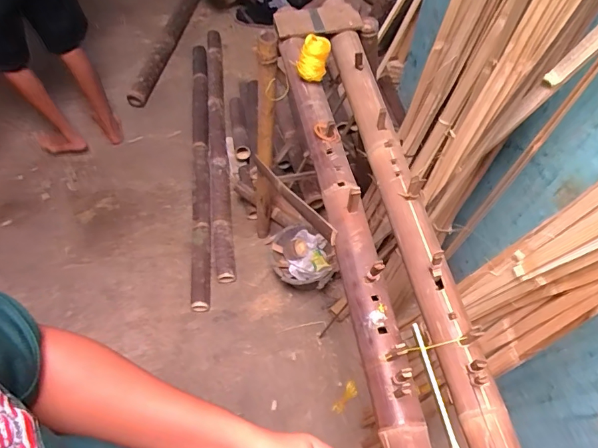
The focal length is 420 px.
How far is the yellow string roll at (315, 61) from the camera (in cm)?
89.6
